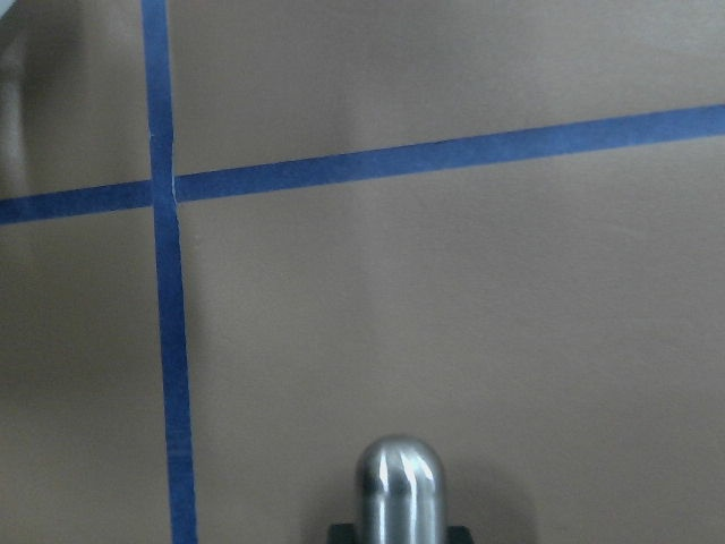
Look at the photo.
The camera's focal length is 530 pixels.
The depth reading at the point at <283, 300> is 18.3 cm.
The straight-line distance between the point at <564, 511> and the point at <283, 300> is 11.3 cm.
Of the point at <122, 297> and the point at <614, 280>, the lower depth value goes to the point at <614, 280>.
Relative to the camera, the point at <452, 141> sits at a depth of 17.7 cm.
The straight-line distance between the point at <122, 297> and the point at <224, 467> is 7.2 cm.
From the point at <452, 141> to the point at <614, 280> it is 6.9 cm.
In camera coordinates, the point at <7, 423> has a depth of 19.8 cm.
